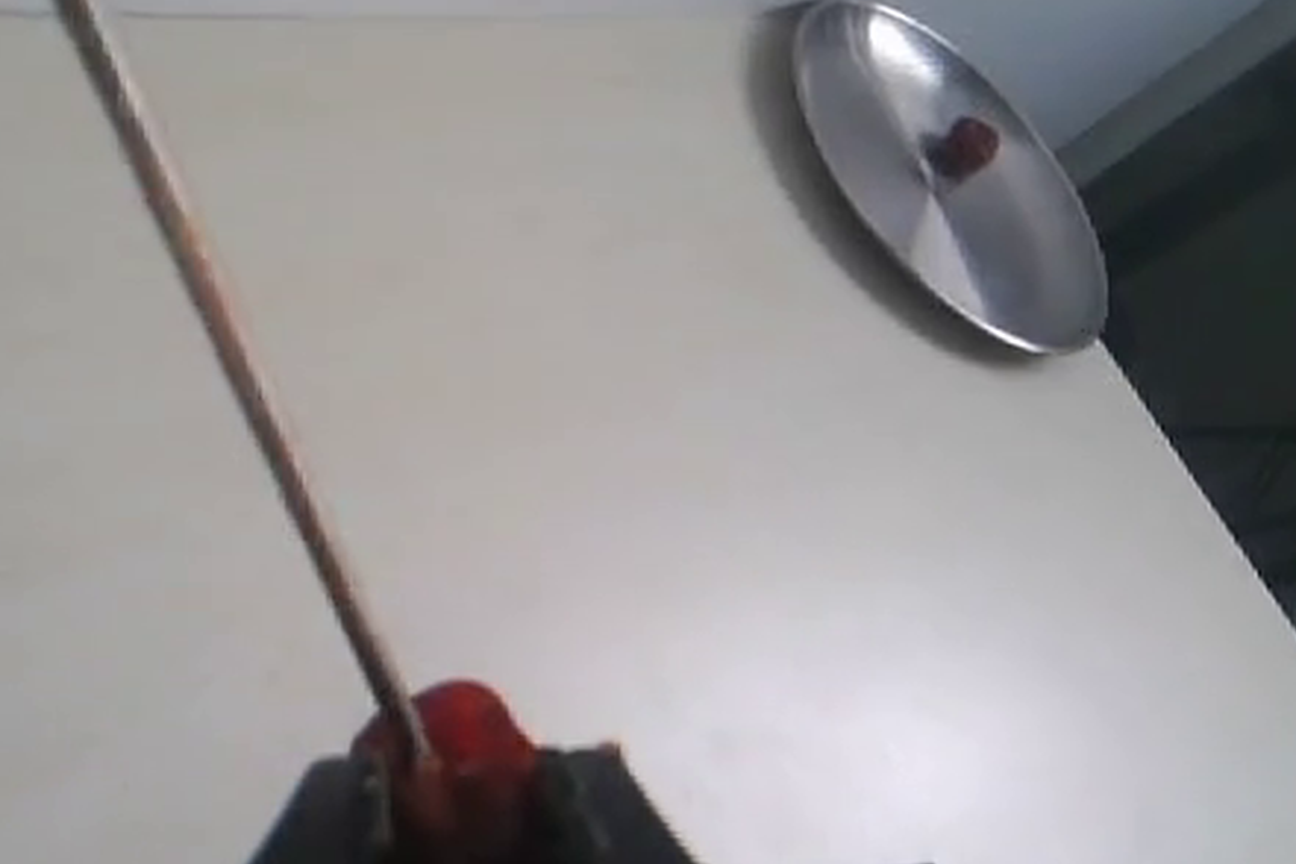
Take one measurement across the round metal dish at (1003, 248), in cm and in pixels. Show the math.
True span ≈ 19.7 cm
Edge pixels: (801, 16), (1095, 340)
Apparent span = √((1095 − 801)² + (340 − 16)²) = 438 px
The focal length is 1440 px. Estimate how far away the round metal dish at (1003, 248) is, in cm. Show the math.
Depth = focal length × true span ÷ apparent span = 1440 × 19.7 ÷ 438 = 64.8 cm
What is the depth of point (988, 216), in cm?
68.9
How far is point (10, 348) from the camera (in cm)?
35.0
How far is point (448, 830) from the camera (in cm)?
10.9
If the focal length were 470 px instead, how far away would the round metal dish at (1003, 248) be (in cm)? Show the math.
Depth = focal length × true span ÷ apparent span = 470 × 19.7 ÷ 438 = 21.1 cm
